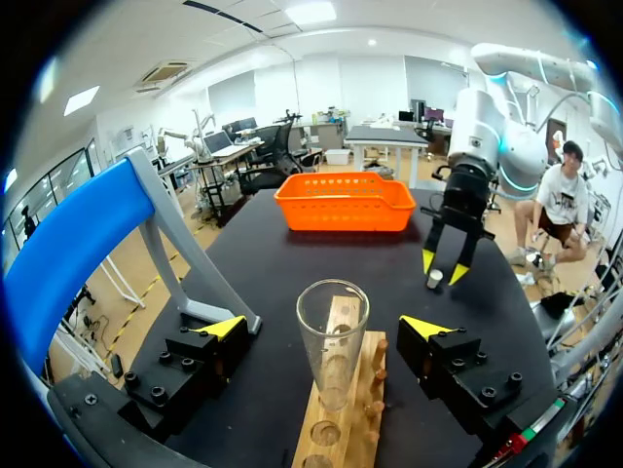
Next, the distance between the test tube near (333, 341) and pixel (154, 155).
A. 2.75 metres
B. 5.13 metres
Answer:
B
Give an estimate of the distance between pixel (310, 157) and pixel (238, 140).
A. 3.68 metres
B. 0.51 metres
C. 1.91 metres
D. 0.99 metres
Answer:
D
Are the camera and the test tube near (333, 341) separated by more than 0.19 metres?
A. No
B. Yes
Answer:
A
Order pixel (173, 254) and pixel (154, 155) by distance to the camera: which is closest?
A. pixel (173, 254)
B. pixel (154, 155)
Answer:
A
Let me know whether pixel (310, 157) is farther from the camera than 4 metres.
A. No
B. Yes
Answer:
A
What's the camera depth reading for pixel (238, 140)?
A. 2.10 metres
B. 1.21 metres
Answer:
A
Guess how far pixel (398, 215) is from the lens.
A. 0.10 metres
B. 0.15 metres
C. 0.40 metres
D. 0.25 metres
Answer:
C
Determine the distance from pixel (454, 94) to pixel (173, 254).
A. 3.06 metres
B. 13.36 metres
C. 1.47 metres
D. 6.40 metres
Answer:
D
